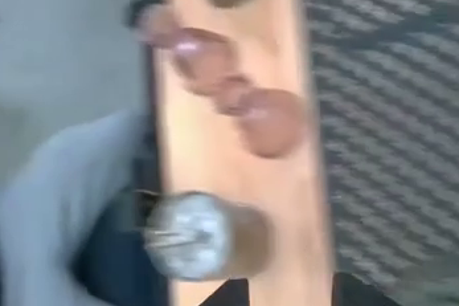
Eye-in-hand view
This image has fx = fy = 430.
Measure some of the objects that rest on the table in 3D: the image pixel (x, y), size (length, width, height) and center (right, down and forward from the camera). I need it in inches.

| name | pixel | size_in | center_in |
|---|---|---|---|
| dark brown round object | [273, 123] | [2.6, 1.5, 2.8] | [1.5, -1.0, 15.8] |

